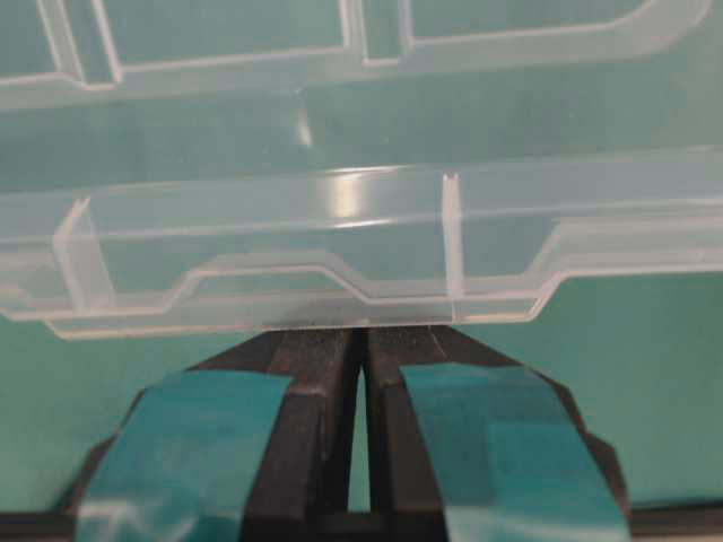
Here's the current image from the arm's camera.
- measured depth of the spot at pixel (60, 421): 35.4 centimeters.
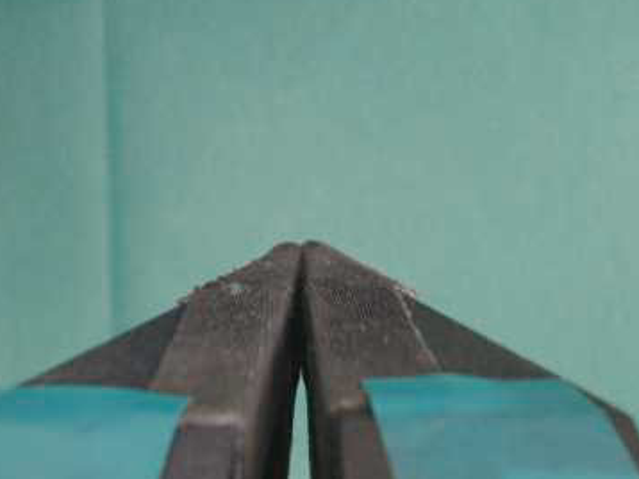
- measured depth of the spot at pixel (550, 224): 29.4 centimeters.
